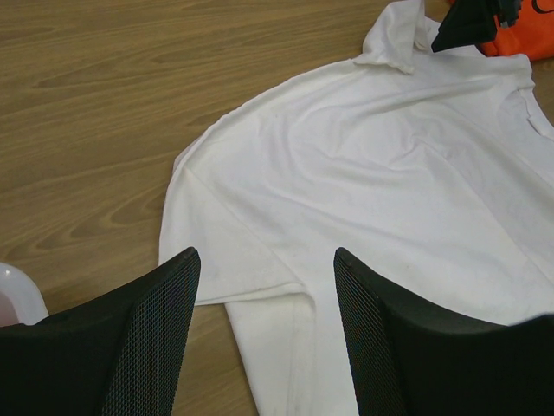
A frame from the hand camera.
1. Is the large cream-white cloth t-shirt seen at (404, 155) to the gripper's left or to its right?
Right.
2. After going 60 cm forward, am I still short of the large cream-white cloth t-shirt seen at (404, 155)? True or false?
False.
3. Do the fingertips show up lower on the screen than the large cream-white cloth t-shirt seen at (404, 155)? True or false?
True.
